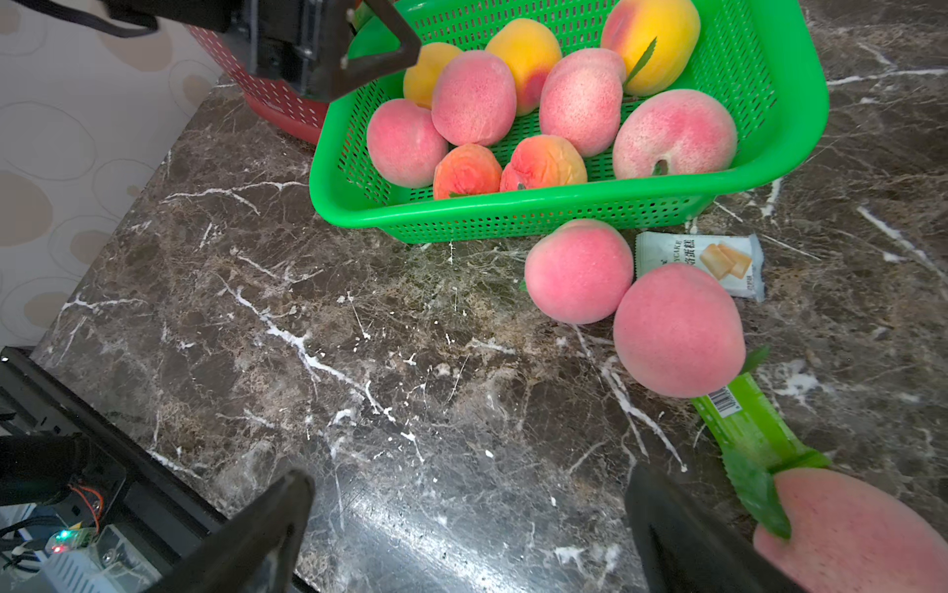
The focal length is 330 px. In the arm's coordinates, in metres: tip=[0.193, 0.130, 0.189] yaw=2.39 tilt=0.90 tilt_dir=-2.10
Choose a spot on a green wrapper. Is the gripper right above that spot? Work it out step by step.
Green wrapper: at (744, 421)
Spot straight below the gripper: (538, 462)
Offset right in the picture ≈ 0.137 m
Offset up in the picture ≈ 0.026 m
Picture right, in the arm's axes = (cos(yaw), sin(yaw)) = (cos(2.39), sin(2.39)) = (-0.731, 0.683)
Picture up, in the arm's axes = (-sin(yaw), cos(yaw)) = (-0.683, -0.731)
Move = offset right · picture right + offset up · picture up = 0.137 · (-0.731, 0.683) + 0.026 · (-0.683, -0.731) = (-0.118, 0.075) m
Target = tip + move = (0.193, 0.130) + (-0.118, 0.075) = (0.075, 0.205) m
Length of the move = √((-0.118)² + 0.075²) = 0.140 m
Lined up (within 0.02 m)? 0.140 ≥ 0.02, so no
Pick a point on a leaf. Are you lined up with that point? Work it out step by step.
Leaf: at (757, 491)
Spot straight below the gripper: (538, 462)
Offset right in the picture ≈ 0.128 m
Offset up in the picture ≈ -0.011 m
Picture right, in the arm's axes = (cos(yaw), sin(yaw)) = (cos(2.39), sin(2.39)) = (-0.731, 0.683)
Picture up, in the arm's axes = (-sin(yaw), cos(yaw)) = (-0.683, -0.731)
Move = offset right · picture right + offset up · picture up = 0.128 · (-0.731, 0.683) + (-0.011) · (-0.683, -0.731) = (-0.086, 0.095) m
Target = tip + move = (0.193, 0.130) + (-0.086, 0.095) = (0.107, 0.225) m
Length of the move = √((-0.086)² + 0.095²) = 0.128 m
Lined up (within 0.02 m)? 0.128 ≥ 0.02, so no
